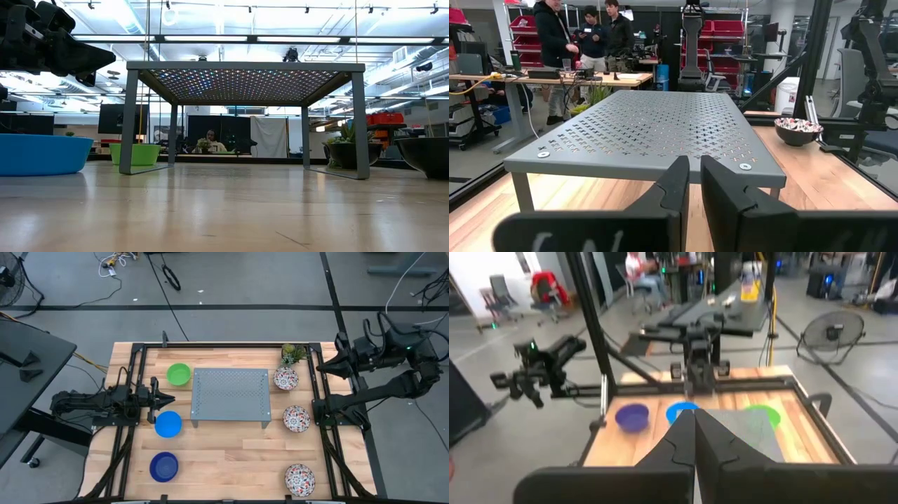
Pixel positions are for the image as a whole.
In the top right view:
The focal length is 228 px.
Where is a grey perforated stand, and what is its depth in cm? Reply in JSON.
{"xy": [652, 133], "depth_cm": 24.8}
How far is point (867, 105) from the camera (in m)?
0.75
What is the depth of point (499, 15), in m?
3.53
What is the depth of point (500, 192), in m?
0.39
